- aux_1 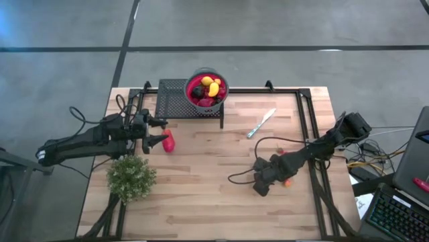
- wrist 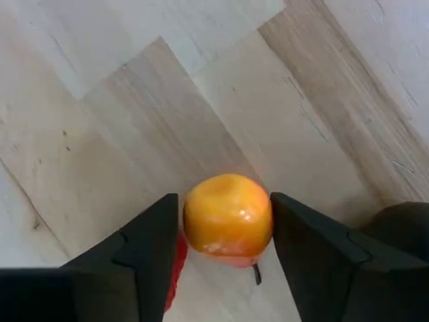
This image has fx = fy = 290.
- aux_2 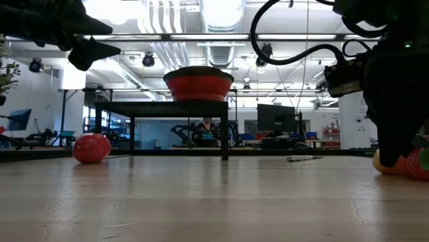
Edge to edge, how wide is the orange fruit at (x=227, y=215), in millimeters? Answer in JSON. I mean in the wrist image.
{"value_mm": 30}
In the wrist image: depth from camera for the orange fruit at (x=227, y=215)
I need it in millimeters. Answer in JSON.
{"value_mm": 94}
